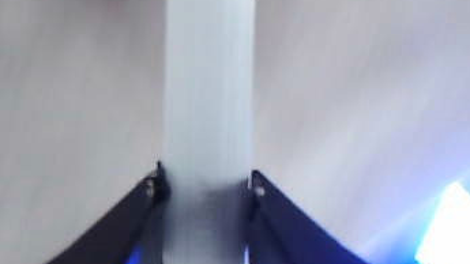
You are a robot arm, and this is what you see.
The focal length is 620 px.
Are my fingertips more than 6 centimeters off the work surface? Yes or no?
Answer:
Yes
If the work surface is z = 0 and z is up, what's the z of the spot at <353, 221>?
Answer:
0.0 centimeters
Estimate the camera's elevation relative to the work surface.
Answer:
23.2 centimeters
